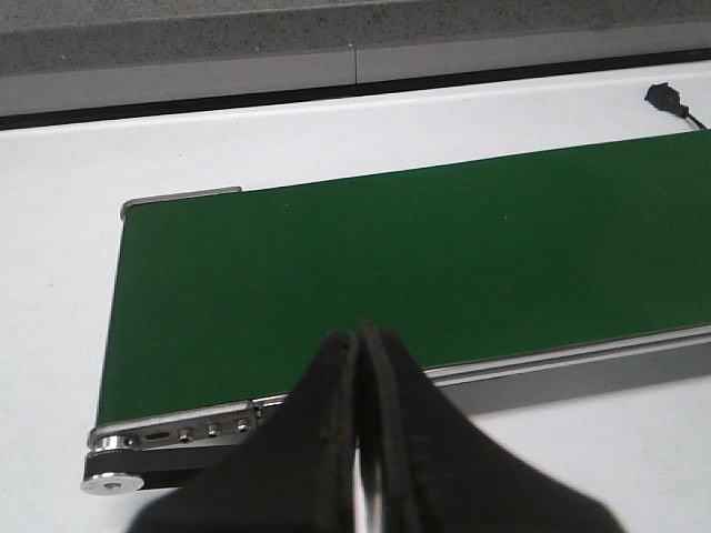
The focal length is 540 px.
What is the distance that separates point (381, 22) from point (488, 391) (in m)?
0.326

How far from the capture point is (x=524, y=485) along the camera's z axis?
2.52 inches

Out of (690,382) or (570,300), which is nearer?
(570,300)

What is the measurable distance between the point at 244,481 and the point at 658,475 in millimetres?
327

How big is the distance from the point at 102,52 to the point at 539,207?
38.7 cm

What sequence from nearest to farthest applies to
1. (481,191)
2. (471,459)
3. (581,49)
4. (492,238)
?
(471,459) < (492,238) < (481,191) < (581,49)

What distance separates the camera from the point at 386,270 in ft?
1.069

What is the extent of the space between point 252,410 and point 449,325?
0.113 m

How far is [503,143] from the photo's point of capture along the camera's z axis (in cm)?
49.4

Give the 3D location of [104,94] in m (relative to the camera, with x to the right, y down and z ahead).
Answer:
(-0.237, -0.138, 0.517)

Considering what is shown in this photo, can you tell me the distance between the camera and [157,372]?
0.286 meters

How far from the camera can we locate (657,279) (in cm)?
31.7

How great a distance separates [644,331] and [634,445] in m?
0.077

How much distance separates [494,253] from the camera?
332 millimetres

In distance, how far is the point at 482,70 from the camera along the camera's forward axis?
0.549 m

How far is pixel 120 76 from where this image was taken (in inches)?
19.69

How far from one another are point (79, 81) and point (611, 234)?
0.462 m

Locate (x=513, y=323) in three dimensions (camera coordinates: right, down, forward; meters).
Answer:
(0.086, 0.045, 0.300)

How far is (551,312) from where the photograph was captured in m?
0.304

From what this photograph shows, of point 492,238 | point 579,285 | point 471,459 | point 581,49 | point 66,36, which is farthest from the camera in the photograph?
point 581,49

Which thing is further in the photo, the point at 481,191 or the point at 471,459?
the point at 481,191

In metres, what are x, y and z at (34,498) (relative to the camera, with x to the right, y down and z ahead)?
(-0.183, 0.146, 0.312)

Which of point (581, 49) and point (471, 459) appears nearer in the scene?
point (471, 459)
